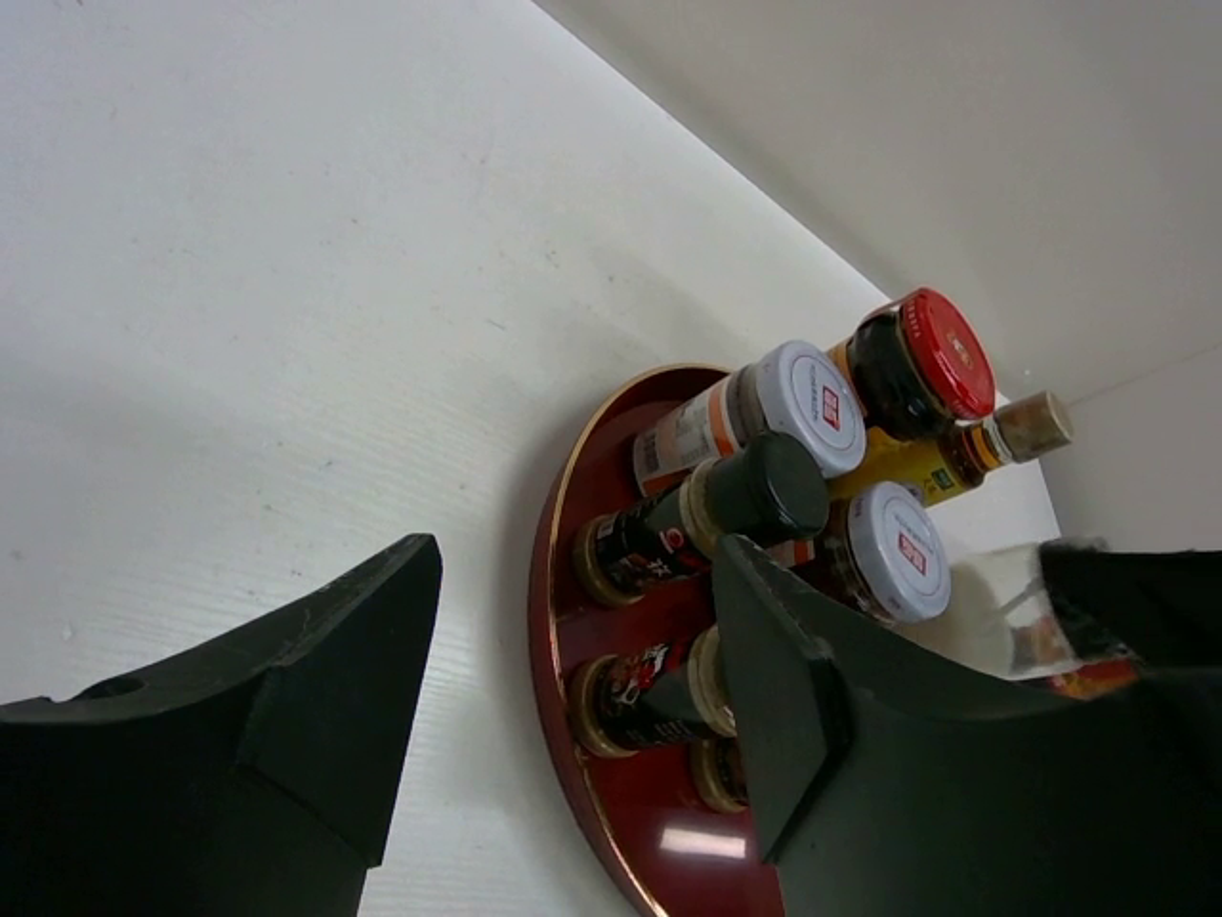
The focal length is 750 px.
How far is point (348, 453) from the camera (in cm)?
27.3
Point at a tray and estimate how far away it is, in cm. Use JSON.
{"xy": [680, 858], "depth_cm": 29.9}
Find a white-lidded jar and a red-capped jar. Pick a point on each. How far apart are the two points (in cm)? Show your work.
White-lidded jar: at (795, 392), depth ≈ 30.4 cm
Red-capped jar: at (913, 362), depth ≈ 32.1 cm
Gap in the image plane ≈ 5.8 cm
Depth gap = 32.1 - 30.4 = 1.7 cm
Total distance = sqrt(gap in the image plane^2 + depth gap^2) = sqrt(5.8^2 + 1.7^2) = 6.0 cm
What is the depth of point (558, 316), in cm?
37.8
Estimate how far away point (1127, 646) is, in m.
0.322
